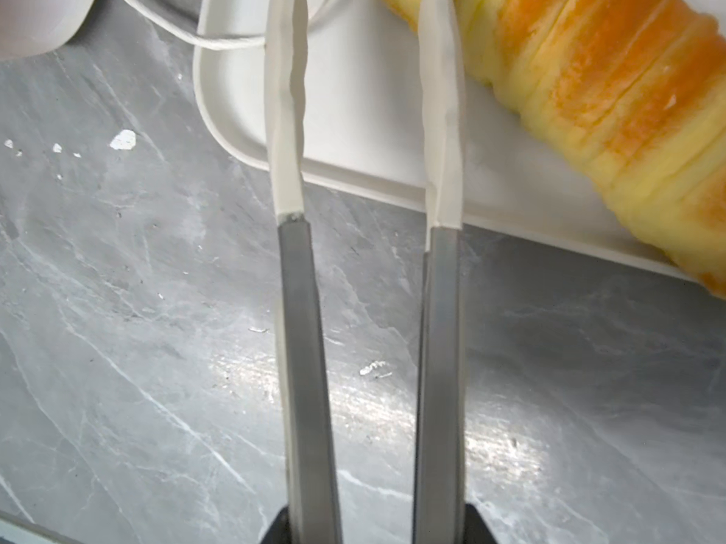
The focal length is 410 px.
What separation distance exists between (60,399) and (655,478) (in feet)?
0.891

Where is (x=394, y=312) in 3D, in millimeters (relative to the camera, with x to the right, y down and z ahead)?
(14, 16, 171)

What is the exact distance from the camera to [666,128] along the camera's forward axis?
123 mm

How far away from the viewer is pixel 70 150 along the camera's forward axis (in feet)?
0.658

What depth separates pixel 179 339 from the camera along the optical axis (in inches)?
7.61

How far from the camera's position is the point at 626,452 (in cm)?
15.5

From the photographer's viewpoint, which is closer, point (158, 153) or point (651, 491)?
point (651, 491)

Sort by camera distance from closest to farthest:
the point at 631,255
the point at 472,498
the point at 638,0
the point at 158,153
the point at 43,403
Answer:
the point at 638,0
the point at 631,255
the point at 472,498
the point at 158,153
the point at 43,403

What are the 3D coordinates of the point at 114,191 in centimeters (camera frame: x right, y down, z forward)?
(-11.5, -3.5, 19.7)

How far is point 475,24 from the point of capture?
13.7 centimetres

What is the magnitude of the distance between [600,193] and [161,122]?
0.609 ft

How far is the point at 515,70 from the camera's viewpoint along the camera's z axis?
0.451ft

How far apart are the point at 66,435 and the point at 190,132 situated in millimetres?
156

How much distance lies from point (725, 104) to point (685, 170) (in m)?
0.019

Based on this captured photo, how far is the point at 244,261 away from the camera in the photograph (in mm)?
185

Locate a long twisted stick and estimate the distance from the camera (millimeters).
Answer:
[651, 128], 124 millimeters

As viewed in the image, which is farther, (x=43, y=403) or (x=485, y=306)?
(x=43, y=403)

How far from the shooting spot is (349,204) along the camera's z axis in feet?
0.570
